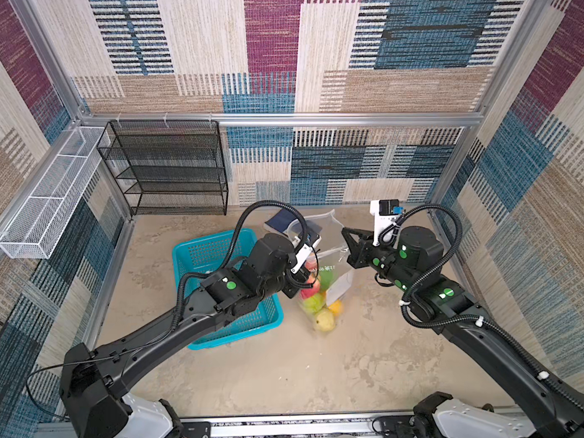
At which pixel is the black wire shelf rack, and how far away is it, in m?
(178, 167), 1.117 m
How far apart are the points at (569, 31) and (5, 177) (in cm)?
126.3
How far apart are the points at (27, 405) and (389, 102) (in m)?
1.233
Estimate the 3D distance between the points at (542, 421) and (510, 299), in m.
0.559
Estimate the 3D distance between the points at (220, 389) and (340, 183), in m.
0.804
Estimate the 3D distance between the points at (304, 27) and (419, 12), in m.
0.276
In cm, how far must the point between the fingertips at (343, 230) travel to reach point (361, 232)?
7.2
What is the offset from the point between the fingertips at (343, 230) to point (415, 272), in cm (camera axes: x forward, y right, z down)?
-17.8, 8.1, 7.9
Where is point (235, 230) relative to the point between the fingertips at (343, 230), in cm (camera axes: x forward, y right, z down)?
-13.3, -23.3, 0.5
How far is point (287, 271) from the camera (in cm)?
63.0
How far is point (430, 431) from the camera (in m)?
0.664
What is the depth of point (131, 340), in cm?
44.2
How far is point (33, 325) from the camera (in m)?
0.766
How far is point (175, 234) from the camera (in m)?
1.161
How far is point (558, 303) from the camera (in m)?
0.730
